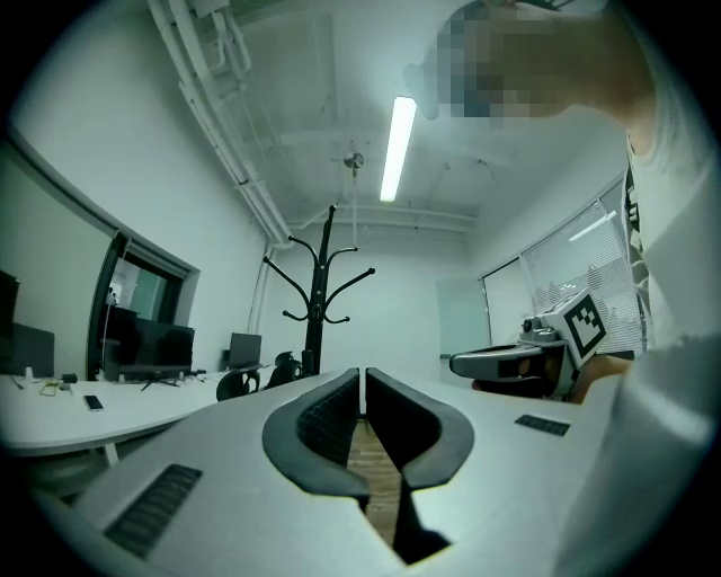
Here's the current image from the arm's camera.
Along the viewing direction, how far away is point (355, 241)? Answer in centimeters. I'd estimate 305.4 cm.
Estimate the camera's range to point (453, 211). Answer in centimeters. Estimated at 297.9 cm.
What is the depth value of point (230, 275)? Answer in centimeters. About 190.7 cm.
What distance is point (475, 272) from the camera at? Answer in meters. 2.945 m from the camera.
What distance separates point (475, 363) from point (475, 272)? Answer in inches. It comes to 138.6 in.
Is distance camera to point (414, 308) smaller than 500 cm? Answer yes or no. yes
